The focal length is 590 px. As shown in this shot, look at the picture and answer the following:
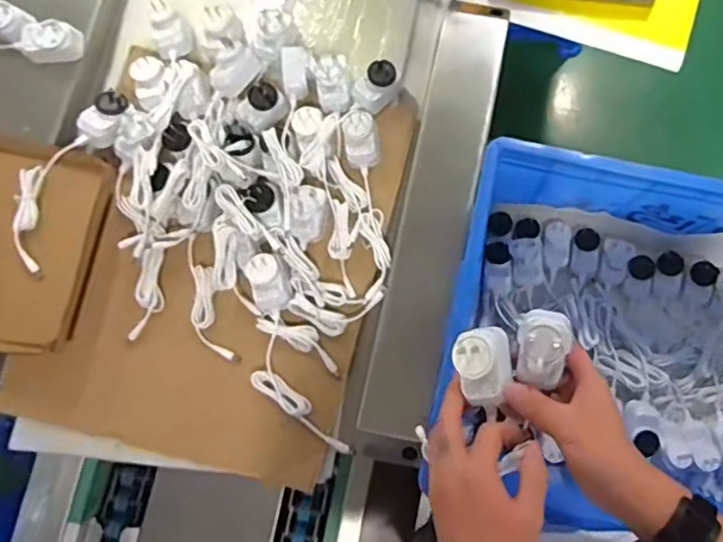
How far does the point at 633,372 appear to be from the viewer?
0.82m

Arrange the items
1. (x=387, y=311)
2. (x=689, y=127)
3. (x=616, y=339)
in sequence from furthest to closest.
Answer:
(x=689, y=127), (x=616, y=339), (x=387, y=311)

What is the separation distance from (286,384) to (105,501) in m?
0.41

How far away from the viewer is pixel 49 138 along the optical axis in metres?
0.82

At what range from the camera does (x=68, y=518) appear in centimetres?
98.6

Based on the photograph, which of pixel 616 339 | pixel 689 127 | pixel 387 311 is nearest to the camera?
pixel 387 311

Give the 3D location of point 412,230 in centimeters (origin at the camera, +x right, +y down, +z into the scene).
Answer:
(7.3, -5.6, 79.0)

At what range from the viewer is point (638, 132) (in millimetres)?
1516

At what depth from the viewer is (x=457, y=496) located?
48.2 centimetres

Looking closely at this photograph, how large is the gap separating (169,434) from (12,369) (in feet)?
0.64

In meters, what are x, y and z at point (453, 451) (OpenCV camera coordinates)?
(0.081, 0.151, 0.508)

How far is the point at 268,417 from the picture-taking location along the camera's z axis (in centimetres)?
78.7

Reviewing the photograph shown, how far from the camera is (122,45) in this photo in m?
0.88

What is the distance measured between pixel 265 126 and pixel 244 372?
326 millimetres

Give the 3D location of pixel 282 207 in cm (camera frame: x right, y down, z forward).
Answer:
(-9.6, -8.5, 79.2)

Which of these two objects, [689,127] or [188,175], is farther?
[689,127]

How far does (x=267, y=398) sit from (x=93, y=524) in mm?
413

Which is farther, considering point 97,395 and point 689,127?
point 689,127

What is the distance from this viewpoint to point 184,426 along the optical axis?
0.80 metres

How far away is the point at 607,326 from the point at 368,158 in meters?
0.43

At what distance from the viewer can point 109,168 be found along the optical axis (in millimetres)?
826

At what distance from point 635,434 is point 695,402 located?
12.0cm
